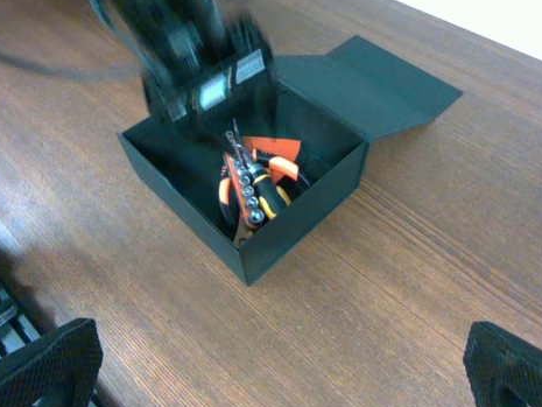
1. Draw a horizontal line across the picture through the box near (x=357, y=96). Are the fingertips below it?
Yes.
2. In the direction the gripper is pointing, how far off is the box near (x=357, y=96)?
43.1 cm.
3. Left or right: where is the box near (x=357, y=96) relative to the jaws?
Right.
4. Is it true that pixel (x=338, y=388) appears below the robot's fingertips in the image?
Yes.
